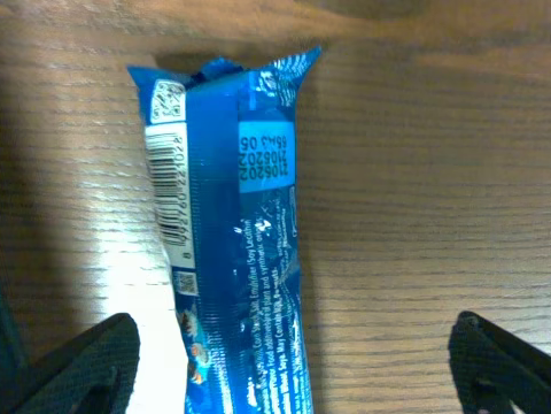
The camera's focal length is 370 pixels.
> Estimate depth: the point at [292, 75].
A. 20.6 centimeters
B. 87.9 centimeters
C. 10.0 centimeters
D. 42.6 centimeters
C
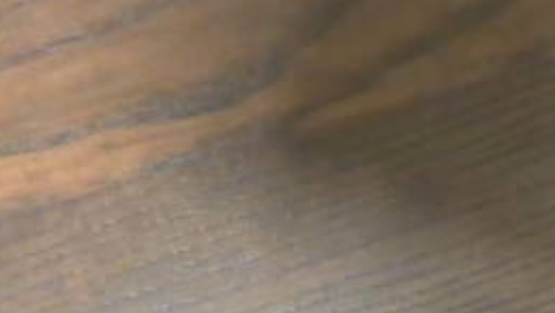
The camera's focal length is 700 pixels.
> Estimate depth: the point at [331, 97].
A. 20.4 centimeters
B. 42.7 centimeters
A
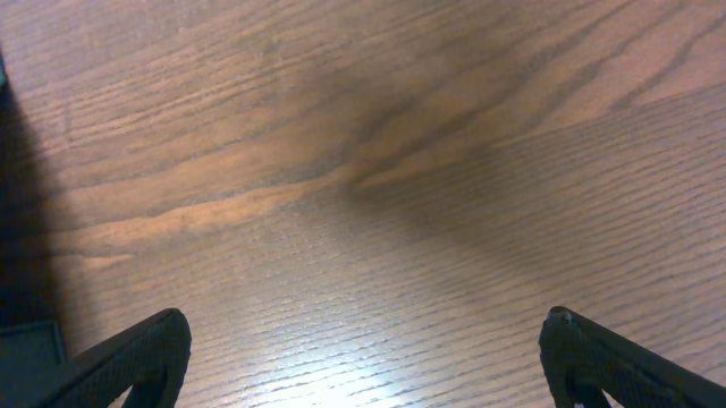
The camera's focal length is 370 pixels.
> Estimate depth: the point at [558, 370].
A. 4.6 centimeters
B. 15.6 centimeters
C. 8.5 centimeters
C
